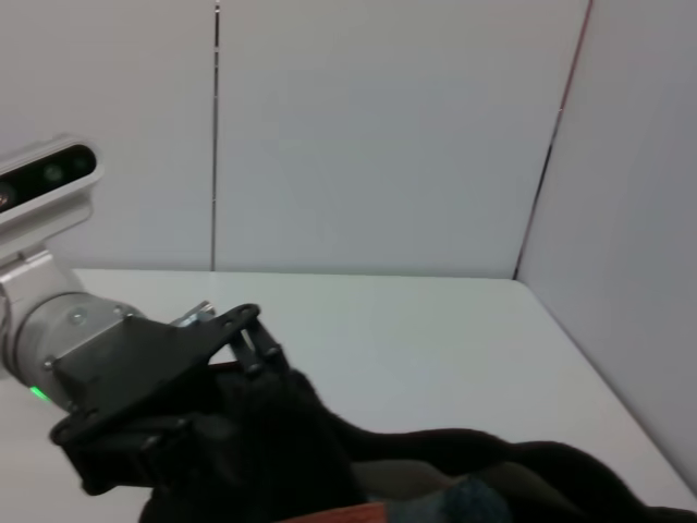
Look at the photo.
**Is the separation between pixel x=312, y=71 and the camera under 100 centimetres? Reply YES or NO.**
YES

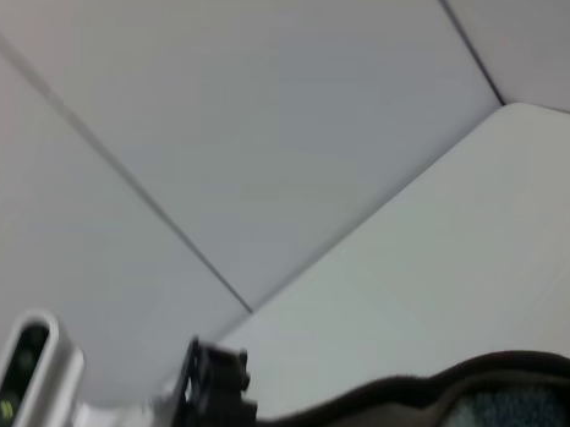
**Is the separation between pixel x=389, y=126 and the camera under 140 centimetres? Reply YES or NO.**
YES

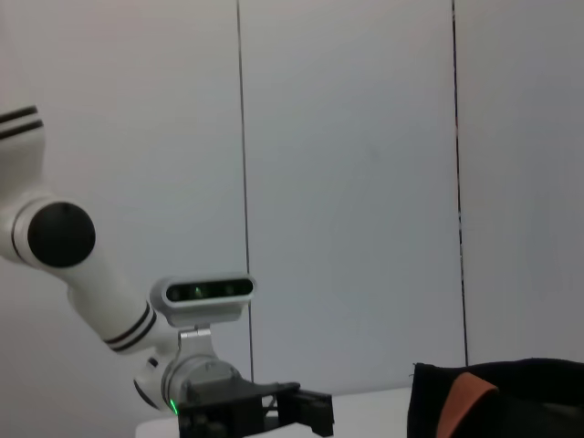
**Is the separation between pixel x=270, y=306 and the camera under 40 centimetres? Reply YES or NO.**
NO

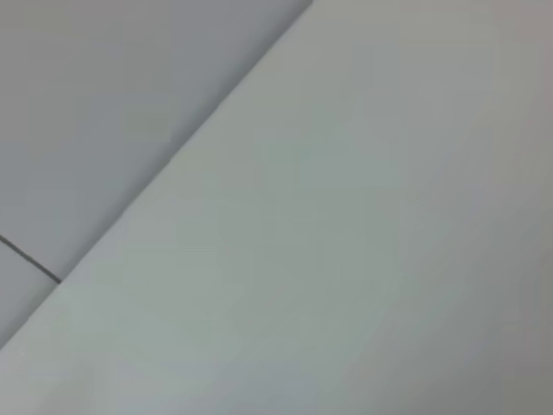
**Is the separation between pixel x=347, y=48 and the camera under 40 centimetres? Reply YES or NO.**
NO

